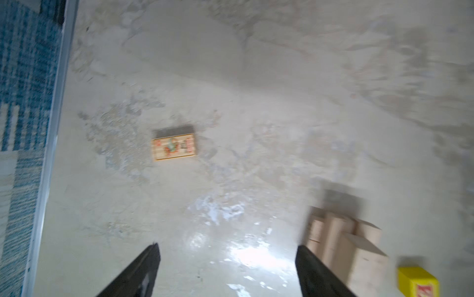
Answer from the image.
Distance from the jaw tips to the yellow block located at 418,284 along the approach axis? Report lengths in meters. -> 0.040 meters.
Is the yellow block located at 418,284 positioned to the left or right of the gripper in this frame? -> Right.
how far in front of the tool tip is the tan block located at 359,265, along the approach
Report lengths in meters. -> 0.029 meters.
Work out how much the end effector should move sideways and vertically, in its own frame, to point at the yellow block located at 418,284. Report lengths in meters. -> 0.223 meters to the right / 0.134 meters down.
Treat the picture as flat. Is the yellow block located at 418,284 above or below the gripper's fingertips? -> Below.
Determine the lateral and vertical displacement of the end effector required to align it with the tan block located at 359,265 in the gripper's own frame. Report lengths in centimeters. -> 12.6 centimeters to the right / 7.9 centimeters down.
